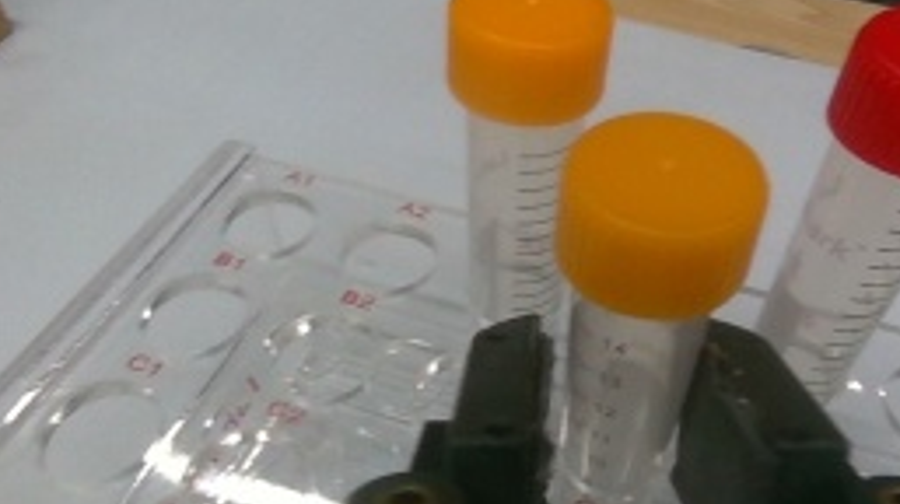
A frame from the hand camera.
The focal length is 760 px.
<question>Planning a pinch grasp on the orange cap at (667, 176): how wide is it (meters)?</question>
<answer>0.016</answer>
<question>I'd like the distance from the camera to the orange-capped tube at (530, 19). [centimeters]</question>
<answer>9.0</answer>
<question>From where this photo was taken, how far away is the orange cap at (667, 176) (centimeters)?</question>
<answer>6.3</answer>
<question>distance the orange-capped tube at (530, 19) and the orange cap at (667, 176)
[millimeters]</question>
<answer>39</answer>
